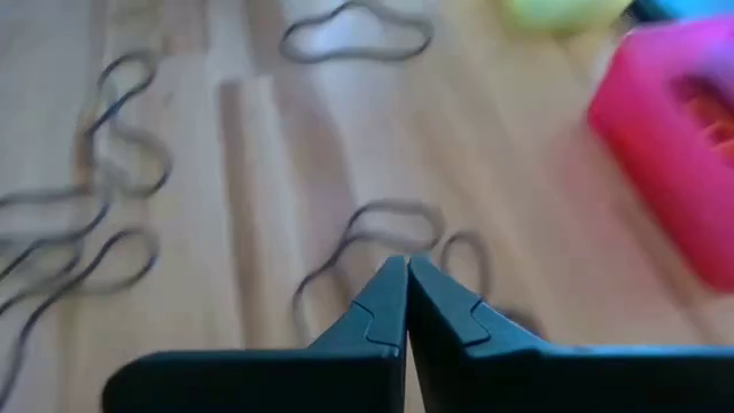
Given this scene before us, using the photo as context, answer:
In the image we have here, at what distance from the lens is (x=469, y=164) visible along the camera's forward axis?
0.28 meters

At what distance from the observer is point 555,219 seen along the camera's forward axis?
0.852 feet

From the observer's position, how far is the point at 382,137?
0.938ft

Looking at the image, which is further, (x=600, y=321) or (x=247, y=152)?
(x=247, y=152)

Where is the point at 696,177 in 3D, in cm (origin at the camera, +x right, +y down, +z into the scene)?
(19.6, -1.7, 22.4)

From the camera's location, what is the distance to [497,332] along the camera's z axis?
6.2 centimetres

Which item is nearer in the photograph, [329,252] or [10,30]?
[329,252]

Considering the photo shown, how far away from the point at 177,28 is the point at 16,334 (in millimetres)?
265

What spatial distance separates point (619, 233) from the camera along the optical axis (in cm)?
25.8

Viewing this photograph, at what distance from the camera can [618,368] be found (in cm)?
3.4

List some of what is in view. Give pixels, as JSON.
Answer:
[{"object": "dark band", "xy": [365, 239]}]

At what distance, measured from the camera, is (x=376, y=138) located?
0.936 feet

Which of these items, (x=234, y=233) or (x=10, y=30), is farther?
(x=10, y=30)

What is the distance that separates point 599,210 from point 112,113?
14.54 inches

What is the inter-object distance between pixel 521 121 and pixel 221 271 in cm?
25.0

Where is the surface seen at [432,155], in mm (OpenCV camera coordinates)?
(44, -38, 281)

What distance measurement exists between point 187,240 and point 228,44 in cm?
18.7

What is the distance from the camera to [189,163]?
0.27 meters
